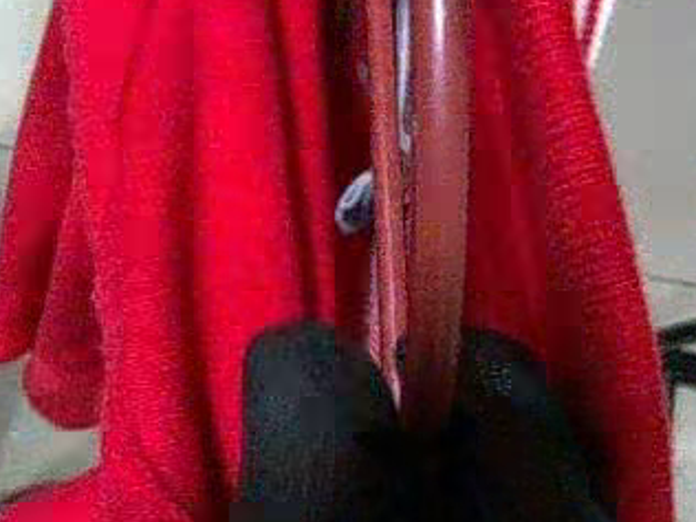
Operator: In terms of depth, which comes first from the camera: the spot at <102, 159> or the spot at <428, 483>?
Robot: the spot at <428, 483>
Operator: Along the viewing direction, how far away is the spot at <287, 124> in centimeters?
Robot: 12.4 cm
Operator: Report the depth value at the spot at <153, 280>. Measure in centimeters.
Robot: 11.2 cm
